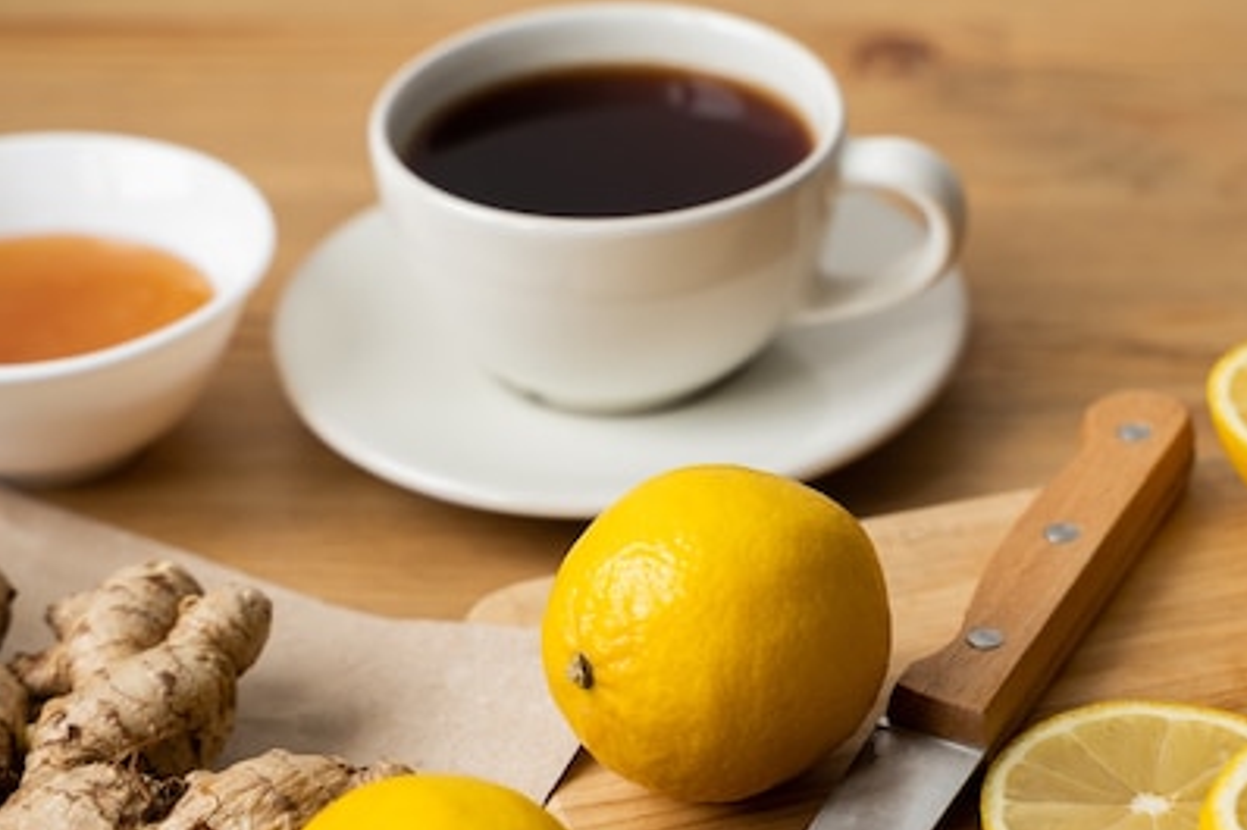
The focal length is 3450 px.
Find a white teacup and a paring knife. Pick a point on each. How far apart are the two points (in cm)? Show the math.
White teacup: at (653, 261), depth ~ 69.9 cm
Paring knife: at (969, 693), depth ~ 62.4 cm
Gap in the image plane ~ 10.2 cm
Depth gap = 69.9 - 62.4 = 7.5 cm
Distance = sqrt(gap in the image plane**2 + depth gap**2) = sqrt(10.2**2 + 7.5**2) = 12.7 cm
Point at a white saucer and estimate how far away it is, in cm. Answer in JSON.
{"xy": [578, 455], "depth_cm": 72.2}
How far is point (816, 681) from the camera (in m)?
0.604
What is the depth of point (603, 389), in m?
0.728
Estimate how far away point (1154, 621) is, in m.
0.670
